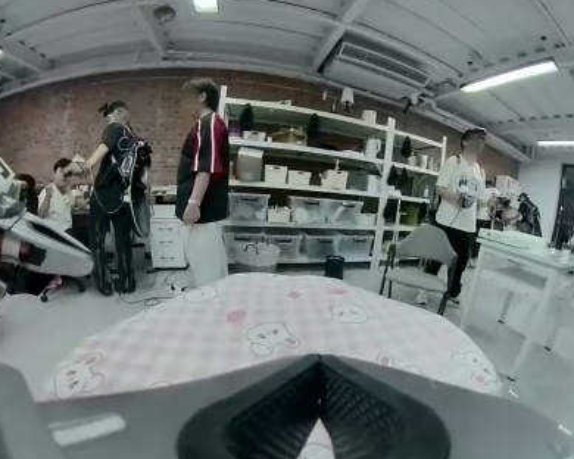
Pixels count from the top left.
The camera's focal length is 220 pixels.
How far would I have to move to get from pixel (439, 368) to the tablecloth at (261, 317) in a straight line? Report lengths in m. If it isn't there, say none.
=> 0.33 meters.
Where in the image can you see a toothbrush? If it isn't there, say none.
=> none
